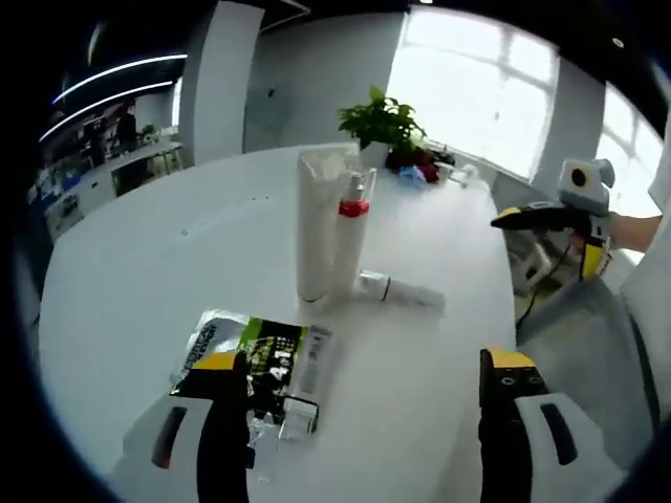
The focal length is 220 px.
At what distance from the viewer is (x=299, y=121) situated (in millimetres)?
2331

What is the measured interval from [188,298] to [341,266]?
0.707 feet

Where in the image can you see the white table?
(136, 283)

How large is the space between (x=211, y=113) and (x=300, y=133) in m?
1.174

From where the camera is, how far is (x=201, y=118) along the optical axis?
1565mm

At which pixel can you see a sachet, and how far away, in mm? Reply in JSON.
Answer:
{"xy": [257, 362], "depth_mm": 192}

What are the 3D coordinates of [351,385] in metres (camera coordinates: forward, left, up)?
(0.197, 0.005, -0.126)

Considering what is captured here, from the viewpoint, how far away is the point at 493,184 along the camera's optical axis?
3.889ft

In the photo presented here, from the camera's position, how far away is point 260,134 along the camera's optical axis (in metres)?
2.619

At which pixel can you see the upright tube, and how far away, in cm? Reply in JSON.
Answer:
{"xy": [312, 221], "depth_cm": 18.1}

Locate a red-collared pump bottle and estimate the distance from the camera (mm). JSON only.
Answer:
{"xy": [348, 243], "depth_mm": 242}

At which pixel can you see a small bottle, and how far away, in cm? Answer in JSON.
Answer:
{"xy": [401, 292], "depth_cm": 28.4}

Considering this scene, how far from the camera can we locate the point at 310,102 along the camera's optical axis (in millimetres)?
2155

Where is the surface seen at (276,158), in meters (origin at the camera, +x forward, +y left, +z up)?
(0.870, 0.358, 0.443)

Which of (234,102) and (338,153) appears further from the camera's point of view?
(234,102)

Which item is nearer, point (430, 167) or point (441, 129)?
point (430, 167)

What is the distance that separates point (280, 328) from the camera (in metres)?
0.232

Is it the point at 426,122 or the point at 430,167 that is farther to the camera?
the point at 426,122

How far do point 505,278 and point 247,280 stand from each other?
0.487 meters

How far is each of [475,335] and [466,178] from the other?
137.1cm

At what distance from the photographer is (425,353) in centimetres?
23.8

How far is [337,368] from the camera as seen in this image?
210 mm
